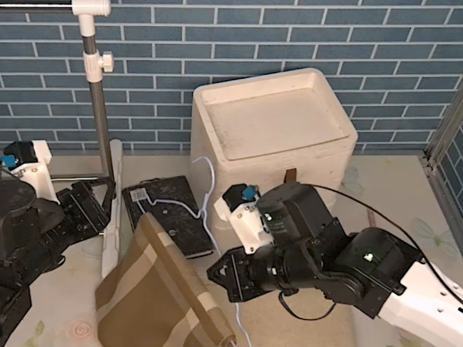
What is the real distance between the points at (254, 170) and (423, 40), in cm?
48.2
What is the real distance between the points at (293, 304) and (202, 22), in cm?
58.2
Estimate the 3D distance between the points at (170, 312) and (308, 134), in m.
0.410
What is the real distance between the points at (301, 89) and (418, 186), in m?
0.417
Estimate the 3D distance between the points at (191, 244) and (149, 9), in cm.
47.8
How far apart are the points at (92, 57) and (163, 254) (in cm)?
34.1
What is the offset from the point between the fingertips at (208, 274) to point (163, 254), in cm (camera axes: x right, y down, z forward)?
-6.9, -1.4, 11.4
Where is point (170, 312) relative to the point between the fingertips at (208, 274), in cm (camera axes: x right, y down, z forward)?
-5.7, 7.9, 10.1
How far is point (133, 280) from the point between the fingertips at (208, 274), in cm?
21.0
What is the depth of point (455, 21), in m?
1.002
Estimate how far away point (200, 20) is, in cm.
99.6
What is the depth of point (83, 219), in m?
0.614
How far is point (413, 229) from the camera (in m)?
1.104
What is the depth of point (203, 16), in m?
0.987
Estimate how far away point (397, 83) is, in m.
1.115
